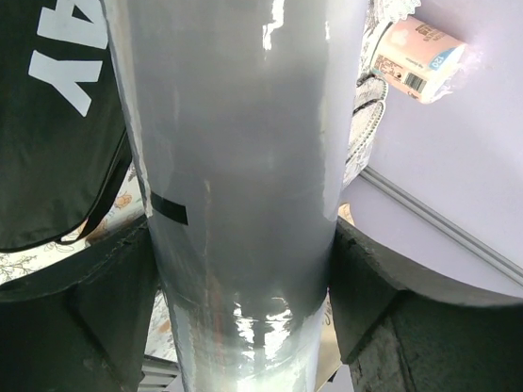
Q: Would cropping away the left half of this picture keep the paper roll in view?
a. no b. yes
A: b
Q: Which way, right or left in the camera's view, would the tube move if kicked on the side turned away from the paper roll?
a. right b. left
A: a
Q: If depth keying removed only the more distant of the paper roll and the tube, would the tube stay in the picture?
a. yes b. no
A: a
